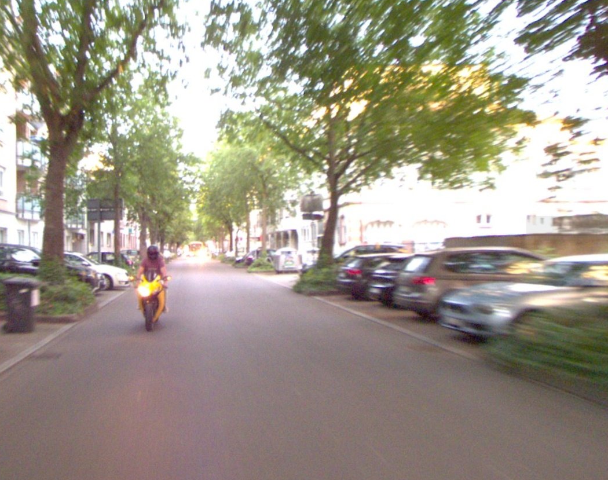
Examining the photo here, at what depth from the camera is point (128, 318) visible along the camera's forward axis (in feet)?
40.9

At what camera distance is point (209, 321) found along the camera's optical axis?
11881 millimetres

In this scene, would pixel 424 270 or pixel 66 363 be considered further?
pixel 424 270

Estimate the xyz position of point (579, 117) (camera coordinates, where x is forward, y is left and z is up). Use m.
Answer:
(12.52, -5.31, 2.46)

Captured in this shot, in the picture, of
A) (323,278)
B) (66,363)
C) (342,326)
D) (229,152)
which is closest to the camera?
(66,363)

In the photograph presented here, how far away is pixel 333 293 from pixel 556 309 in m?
9.76

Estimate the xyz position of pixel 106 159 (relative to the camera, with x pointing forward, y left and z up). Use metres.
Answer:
(21.46, 8.62, 3.48)

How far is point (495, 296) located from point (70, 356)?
7.10 m

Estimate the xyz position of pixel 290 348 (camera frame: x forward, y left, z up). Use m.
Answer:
(8.97, 0.33, -1.83)

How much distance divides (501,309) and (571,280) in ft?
7.57

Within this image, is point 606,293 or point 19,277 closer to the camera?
point 606,293

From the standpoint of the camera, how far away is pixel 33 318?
923 cm

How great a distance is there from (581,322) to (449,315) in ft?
6.83

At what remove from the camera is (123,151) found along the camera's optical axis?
19.7 m

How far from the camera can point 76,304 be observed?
11.6 m

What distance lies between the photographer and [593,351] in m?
6.61

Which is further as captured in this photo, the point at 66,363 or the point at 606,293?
the point at 606,293

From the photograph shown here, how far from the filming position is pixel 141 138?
2519 centimetres

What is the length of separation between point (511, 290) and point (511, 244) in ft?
34.1

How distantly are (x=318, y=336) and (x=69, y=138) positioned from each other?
765 centimetres

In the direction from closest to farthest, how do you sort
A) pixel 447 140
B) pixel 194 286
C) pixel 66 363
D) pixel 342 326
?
pixel 66 363 → pixel 342 326 → pixel 447 140 → pixel 194 286

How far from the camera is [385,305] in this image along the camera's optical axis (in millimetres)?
15724

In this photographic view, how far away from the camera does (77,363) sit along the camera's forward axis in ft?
24.3
